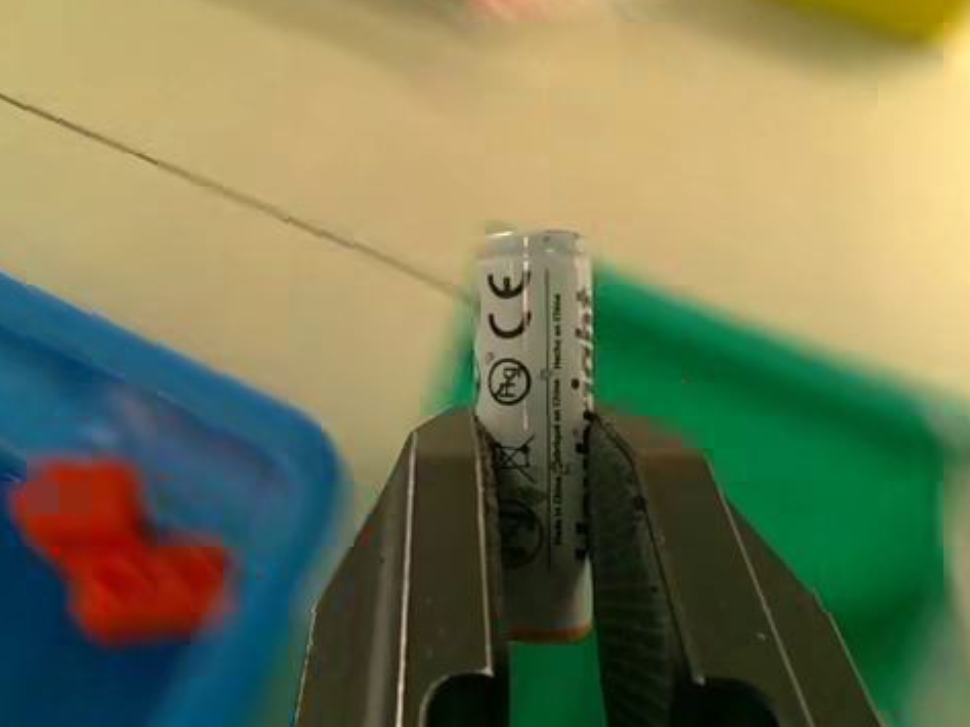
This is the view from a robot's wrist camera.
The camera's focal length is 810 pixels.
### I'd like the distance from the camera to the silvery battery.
8.9 cm, roughly.

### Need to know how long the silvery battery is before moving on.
About 4.4 cm, I think.

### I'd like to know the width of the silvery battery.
The silvery battery: about 1.0 cm.

